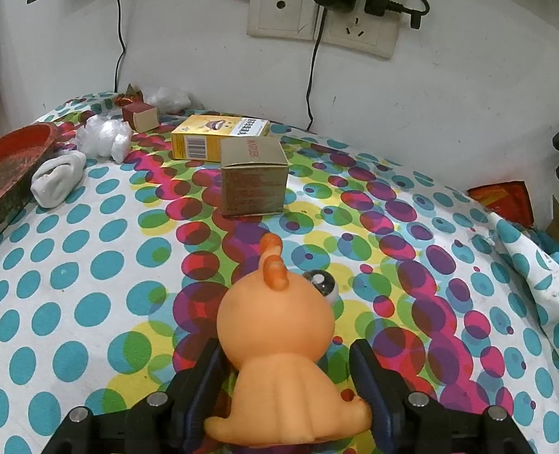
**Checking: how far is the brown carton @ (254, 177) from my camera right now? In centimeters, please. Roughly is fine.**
That's 18 centimeters.

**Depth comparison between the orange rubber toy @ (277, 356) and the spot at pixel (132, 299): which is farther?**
I think the spot at pixel (132, 299).

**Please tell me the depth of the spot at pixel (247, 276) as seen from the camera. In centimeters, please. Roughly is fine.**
The camera is 11 centimeters from the spot at pixel (247, 276).

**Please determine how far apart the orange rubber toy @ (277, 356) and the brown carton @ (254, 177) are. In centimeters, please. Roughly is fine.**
I'd say 12 centimeters.

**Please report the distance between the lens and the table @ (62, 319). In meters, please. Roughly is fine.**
Looks like 0.12 meters.

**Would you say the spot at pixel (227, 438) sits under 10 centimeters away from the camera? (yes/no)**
Yes

